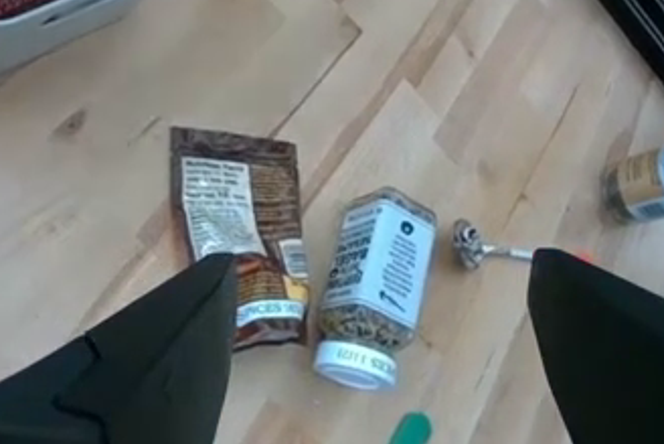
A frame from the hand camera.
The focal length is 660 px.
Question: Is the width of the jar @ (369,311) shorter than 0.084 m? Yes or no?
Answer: Yes.

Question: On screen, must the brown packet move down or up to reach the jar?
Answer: Down.

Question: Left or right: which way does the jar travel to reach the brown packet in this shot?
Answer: Left.

